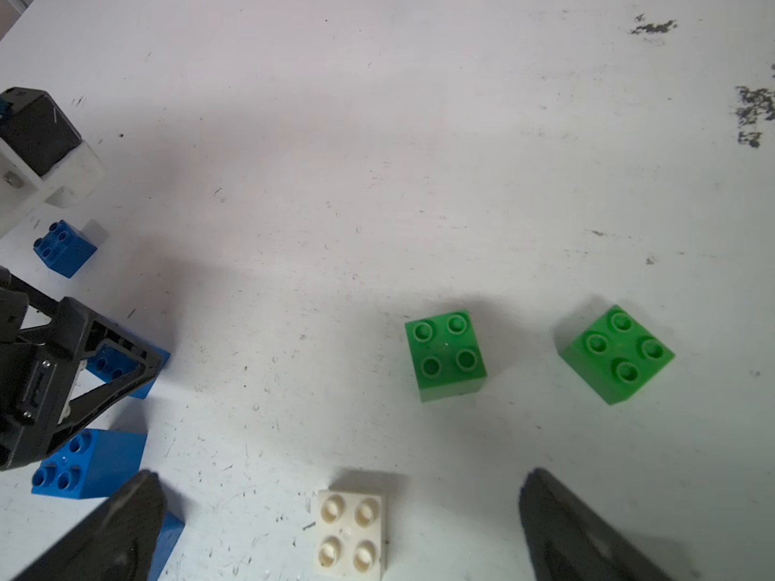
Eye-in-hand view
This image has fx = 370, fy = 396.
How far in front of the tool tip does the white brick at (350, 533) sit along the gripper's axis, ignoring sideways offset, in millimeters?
40
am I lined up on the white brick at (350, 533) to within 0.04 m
no
